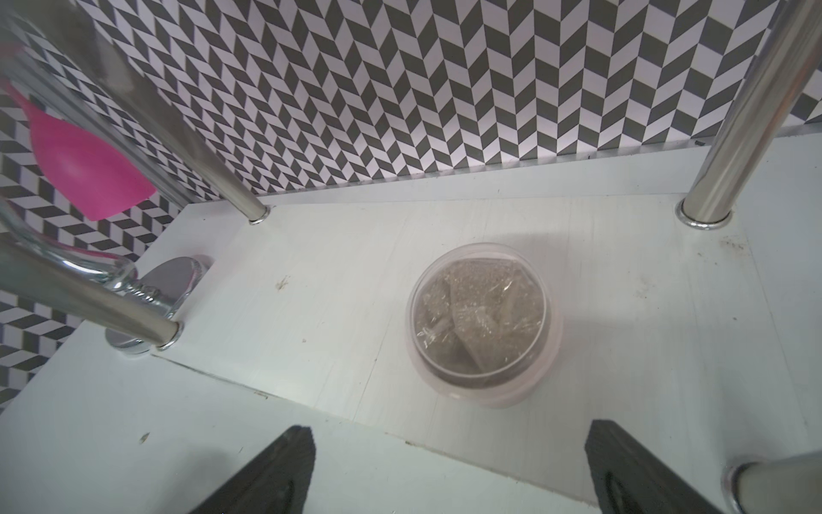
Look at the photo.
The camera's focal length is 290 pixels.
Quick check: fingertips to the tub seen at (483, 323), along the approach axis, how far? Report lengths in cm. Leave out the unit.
5.0
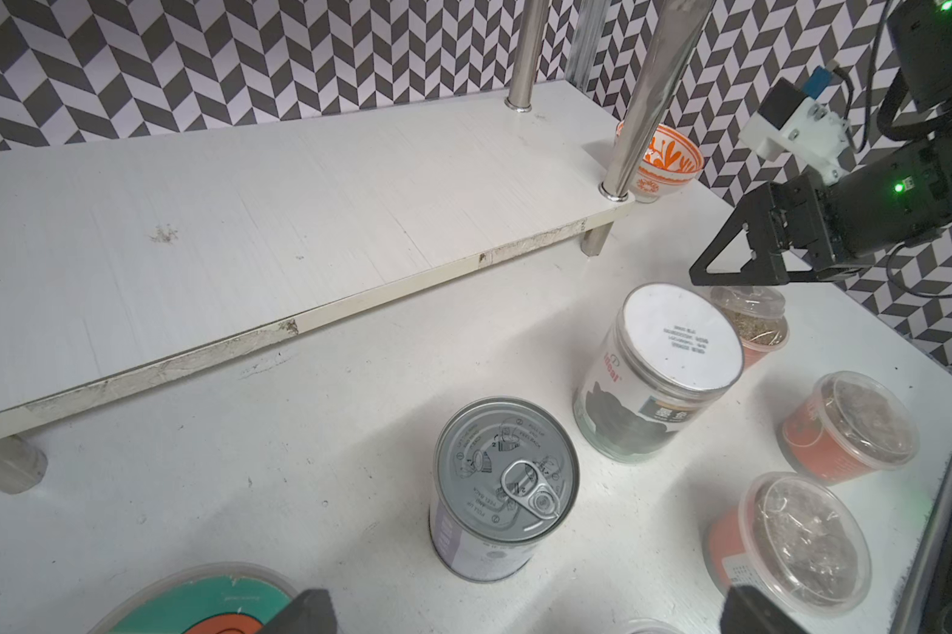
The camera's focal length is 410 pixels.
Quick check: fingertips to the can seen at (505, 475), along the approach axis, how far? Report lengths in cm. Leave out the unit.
9.5
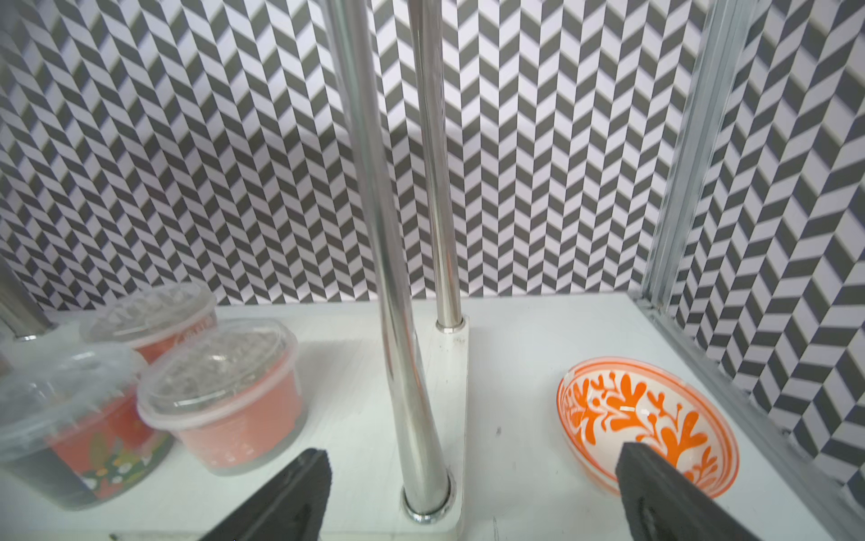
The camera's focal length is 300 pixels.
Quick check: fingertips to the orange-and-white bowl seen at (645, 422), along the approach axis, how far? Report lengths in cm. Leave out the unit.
12.0
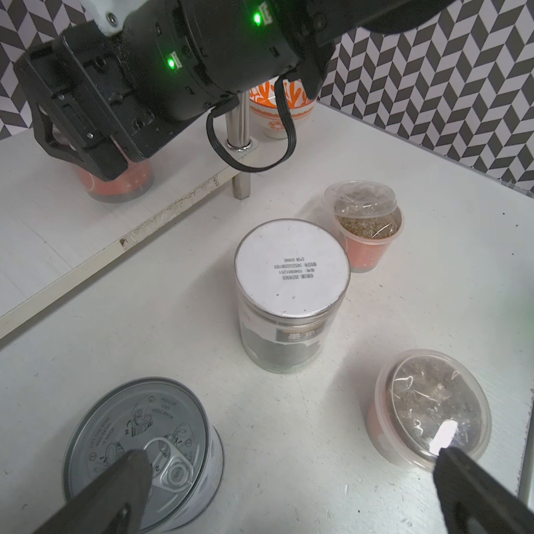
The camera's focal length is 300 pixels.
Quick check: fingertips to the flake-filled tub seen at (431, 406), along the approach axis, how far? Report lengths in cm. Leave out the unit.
8.5
